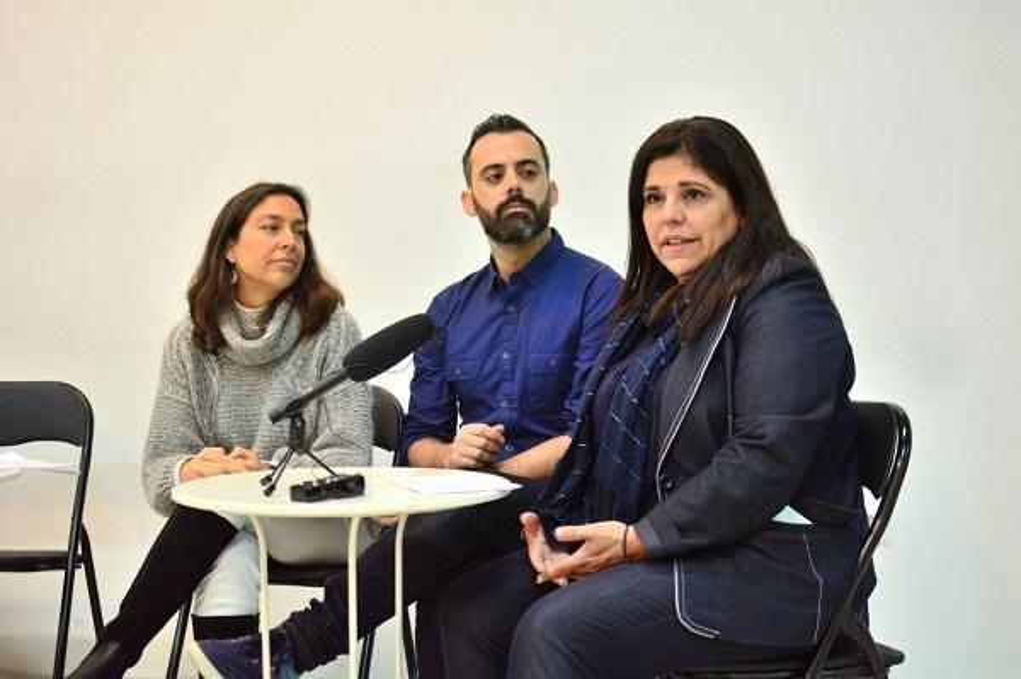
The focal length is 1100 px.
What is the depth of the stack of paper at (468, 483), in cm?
177.1
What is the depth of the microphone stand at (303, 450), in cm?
172.9
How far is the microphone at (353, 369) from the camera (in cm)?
171.6
